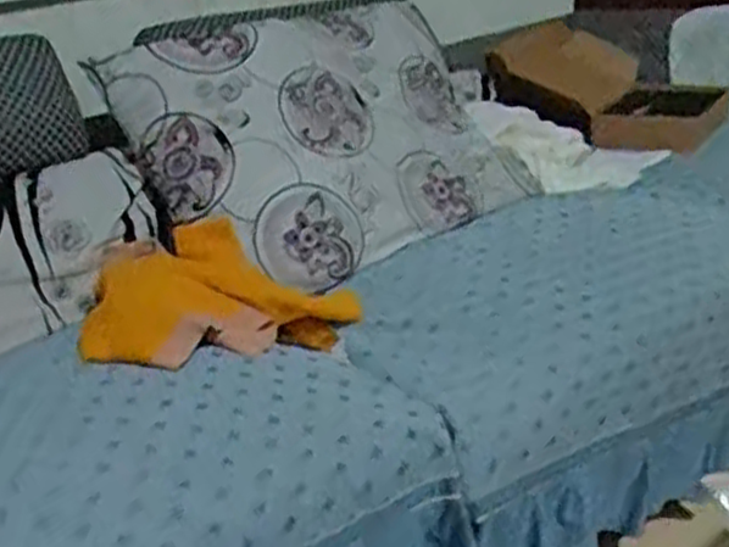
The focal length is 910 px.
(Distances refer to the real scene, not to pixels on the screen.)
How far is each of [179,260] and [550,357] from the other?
592 mm

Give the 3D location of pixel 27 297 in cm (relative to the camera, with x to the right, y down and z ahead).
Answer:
(-52.9, 3.8, 141.8)

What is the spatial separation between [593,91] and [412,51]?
0.582 meters

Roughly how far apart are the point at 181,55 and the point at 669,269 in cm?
90.5

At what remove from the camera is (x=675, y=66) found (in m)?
2.518

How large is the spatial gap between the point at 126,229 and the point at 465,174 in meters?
0.629

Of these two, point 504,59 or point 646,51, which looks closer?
point 504,59

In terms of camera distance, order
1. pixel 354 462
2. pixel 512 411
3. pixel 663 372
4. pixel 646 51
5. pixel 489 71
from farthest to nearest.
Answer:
pixel 646 51 → pixel 489 71 → pixel 663 372 → pixel 512 411 → pixel 354 462

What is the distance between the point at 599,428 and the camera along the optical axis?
1373 mm

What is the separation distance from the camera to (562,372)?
50.92 inches

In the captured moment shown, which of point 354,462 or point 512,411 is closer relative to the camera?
point 354,462

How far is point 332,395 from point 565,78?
1.314 metres

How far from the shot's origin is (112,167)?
1539 mm

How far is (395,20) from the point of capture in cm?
190.4

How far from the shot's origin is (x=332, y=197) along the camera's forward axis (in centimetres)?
155.5

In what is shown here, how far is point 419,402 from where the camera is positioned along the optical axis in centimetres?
126.1

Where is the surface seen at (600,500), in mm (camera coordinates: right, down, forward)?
(355, 341, 1390)

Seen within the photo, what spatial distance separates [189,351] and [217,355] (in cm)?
4.1

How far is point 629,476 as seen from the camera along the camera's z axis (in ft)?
4.803

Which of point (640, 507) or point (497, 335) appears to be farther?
point (640, 507)

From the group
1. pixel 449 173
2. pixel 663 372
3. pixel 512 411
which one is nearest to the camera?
pixel 512 411

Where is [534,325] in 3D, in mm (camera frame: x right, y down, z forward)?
(249, 77, 1346)

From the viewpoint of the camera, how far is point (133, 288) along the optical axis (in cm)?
137.7
